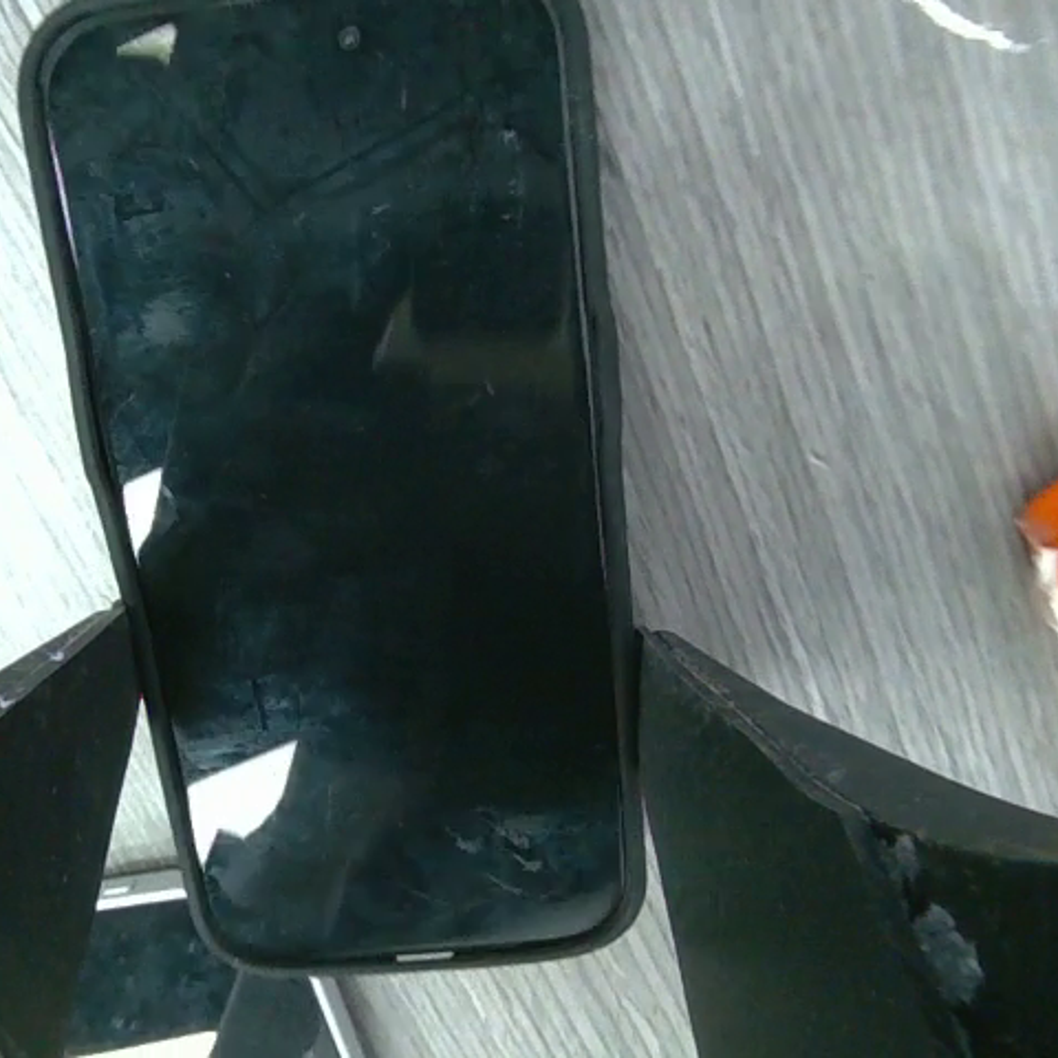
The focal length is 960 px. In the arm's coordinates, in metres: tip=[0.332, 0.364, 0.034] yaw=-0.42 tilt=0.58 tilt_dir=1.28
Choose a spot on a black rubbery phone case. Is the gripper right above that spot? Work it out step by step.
Black rubbery phone case: pixel (31, 78)
Going straight down, the gripper lands at: (384, 640)
Error right in the picture ~ -0.046 m
Error up in the picture ~ 0.081 m
Picture right, in the arm's axes = (cos(yaw), sin(yaw)) = (cos(-0.42), sin(-0.42)) = (0.913, -0.408)
Picture up, in the arm's axes = (-sin(yaw), cos(yaw)) = (0.408, 0.913)
Move = error right * picture right + error up * picture up = -0.046 * (0.913, -0.408) + 0.081 * (0.408, 0.913) = (-0.009, 0.093) m
Goal = tip + move = (0.332, 0.364) + (-0.009, 0.093) = (0.323, 0.457) m
Distance to move = sqrt((-0.009)**2 + 0.093**2) = 0.093 m
Lined up (within 0.02 m)? 0.093 >= 0.02, so no
